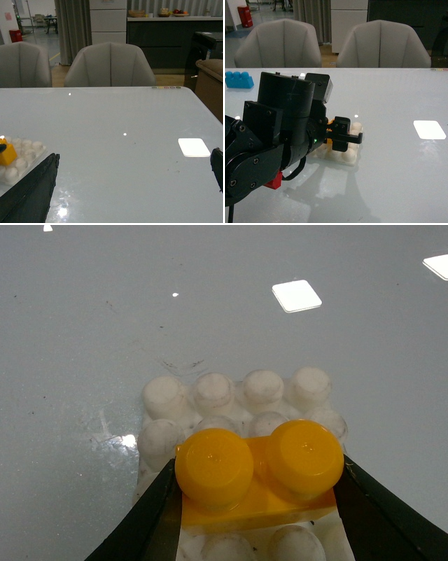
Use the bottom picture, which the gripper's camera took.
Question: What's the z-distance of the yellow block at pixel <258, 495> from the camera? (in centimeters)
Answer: 9.5cm

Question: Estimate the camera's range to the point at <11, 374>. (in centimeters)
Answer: 21.2cm

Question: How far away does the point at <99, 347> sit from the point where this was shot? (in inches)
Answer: 9.0in

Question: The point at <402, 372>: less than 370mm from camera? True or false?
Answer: true

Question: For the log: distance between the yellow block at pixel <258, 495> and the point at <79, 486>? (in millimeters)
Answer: 123mm

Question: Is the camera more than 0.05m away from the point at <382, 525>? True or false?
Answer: true

